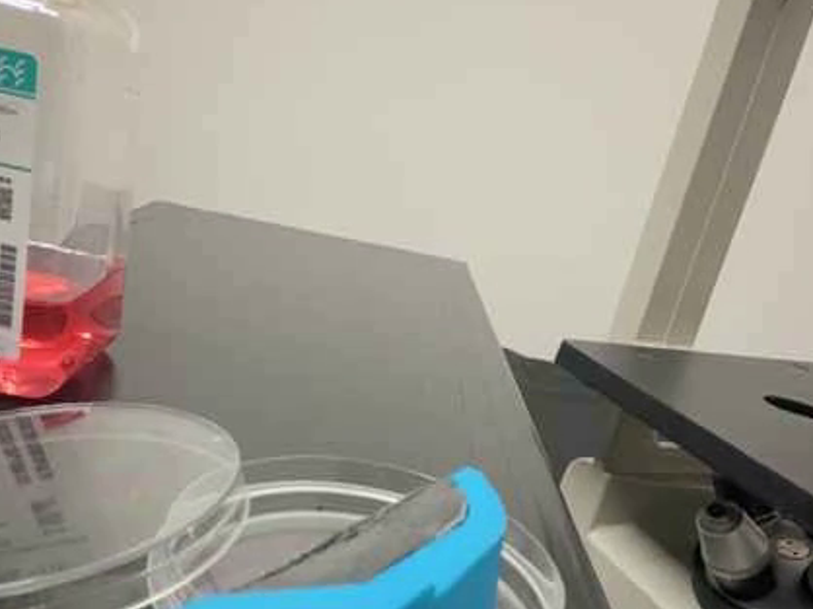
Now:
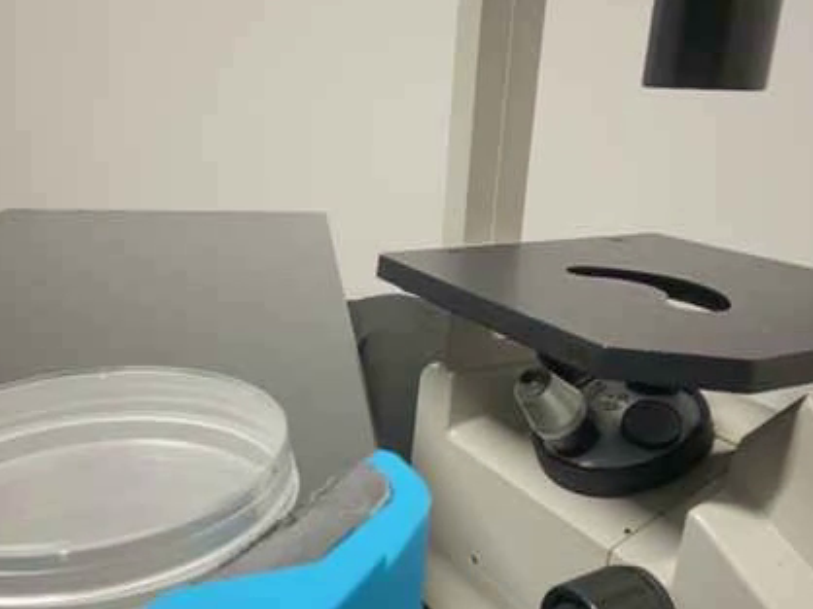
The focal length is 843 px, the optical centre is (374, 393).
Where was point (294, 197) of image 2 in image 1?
[413, 229]
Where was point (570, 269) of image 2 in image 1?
[769, 399]
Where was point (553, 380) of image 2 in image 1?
[743, 518]
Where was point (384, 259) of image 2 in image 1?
[566, 346]
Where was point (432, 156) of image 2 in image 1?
[559, 215]
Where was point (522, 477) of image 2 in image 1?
[676, 608]
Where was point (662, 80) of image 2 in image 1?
out of view
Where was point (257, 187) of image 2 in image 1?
[379, 212]
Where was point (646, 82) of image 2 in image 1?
out of view
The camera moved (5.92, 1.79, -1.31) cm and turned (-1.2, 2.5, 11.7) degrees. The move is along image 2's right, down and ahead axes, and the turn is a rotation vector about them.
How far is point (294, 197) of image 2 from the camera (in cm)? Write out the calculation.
In image 1: (413, 229)
Lens distortion: small
With the camera's turn undone = (413, 229) rotated by (1.2, -2.5, -11.7) degrees = (341, 210)
Disparity in x = 341 - 294 = 47 px
Pixels from centre = 341 - 374 = -33 px
Depth = (focal length · move right - pixels from centre · move ahead) / disparity = (843 · 5.92 - (-33) · (-1.31)) / 47 = (4990.56 - 43.23) / 47 = 4947.33 / 47 = 105.3 cm
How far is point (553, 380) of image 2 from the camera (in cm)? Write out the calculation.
In image 1: (743, 518)
Lens distortion: small
With the camera's turn undone = (743, 518) rotated by (1.2, -2.5, -11.7) degrees = (715, 426)
Disparity in x = 715 - 553 = 162 px
Pixels from centre = 715 - 374 = 341 px
Depth = (focal length · move right - pixels from centre · move ahead) / disparity = (843 · 5.92 - 341 · (-1.31)) / 162 = (4990.56 - (-446.71)) / 162 = 5437.27 / 162 = 33.6 cm
